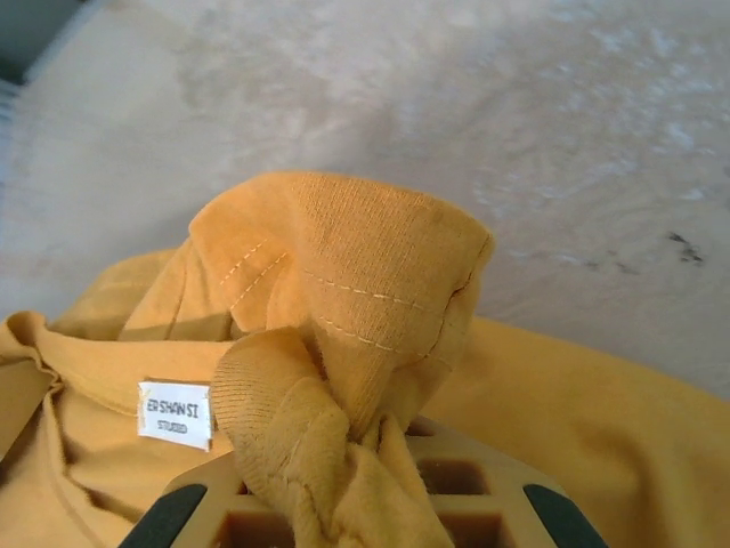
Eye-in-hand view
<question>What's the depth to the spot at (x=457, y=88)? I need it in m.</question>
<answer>0.184 metres</answer>
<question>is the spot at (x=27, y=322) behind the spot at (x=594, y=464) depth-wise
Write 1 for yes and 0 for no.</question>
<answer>1</answer>
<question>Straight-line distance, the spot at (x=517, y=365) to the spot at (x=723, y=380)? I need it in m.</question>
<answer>0.054 metres</answer>
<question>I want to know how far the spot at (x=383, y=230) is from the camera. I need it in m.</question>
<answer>0.074 metres</answer>
